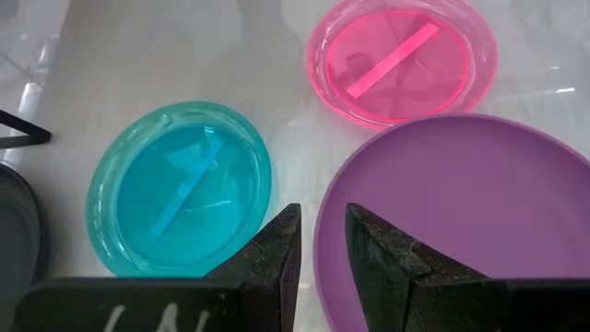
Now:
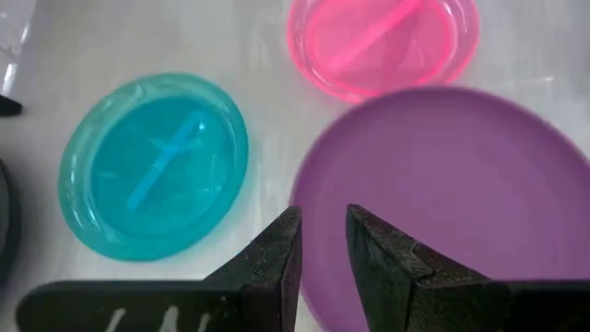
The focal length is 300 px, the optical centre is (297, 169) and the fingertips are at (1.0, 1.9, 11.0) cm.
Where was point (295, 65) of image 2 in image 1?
[316, 93]
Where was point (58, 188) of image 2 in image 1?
[86, 216]
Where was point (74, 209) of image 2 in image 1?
[101, 238]
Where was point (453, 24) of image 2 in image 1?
[470, 53]
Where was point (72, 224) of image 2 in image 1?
[100, 253]
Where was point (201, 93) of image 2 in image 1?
[224, 120]
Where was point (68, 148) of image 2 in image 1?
[95, 176]
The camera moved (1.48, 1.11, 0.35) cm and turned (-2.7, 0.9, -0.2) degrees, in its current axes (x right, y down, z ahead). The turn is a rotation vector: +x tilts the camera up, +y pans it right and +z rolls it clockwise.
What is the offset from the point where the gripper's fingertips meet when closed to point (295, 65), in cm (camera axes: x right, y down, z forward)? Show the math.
In image 1: (316, 93)
Lens distortion: small
With the camera's turn undone = (316, 93) rotated by (2.7, -0.9, 0.2) degrees = (312, 78)
Disparity in x = 312 - 295 = 17 px
Pixels from centre = 312 - 297 = 15 px
Depth = (focal length * move right - pixels from centre * move ahead) / disparity = (300 * 1.48 - 15 * 0.35) / 17 = (444 - 5.25) / 17 = 438.75 / 17 = 25.8 cm
Right of the camera = (x - centre x) * depth / focal length = (295 - 297) * 25.8 / 300 = -0.2 cm
Down from the camera = (y - centre y) * depth / focal length = (65 - 169) * 25.8 / 300 = -8.9 cm
From the fingertips = (right, down, depth) - fingertips = (-0.2, -8.9, 25.8) - (1.0, 1.9, 11.0) = (-1.2, -10.8, 14.8) cm
If I closed now, would that point be between the fingertips? no
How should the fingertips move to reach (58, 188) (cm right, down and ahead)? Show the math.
In image 1: (86, 216)
Lens distortion: small
With the camera's turn undone = (86, 216) rotated by (2.7, -0.9, 0.2) degrees = (80, 201)
Disparity in x = 80 - 58 = 22 px
Pixels from centre = 80 - 297 = -217 px
Depth = (focal length * move right - pixels from centre * move ahead) / disparity = (300 * 1.48 - (-217) * 0.35) / 22 = (444 - (-75.95)) / 22 = 519.95 / 22 = 23.6 cm
Right of the camera ≈ -19.1 cm
Down from the camera ≈ 1.6 cm
From the fingertips = (right, down, depth) - fingertips = (-19.1, 1.6, 23.6) - (1.0, 1.9, 11.0) = (-20.1, -0.3, 12.6) cm
If I closed now, would that point be between the fingertips? no
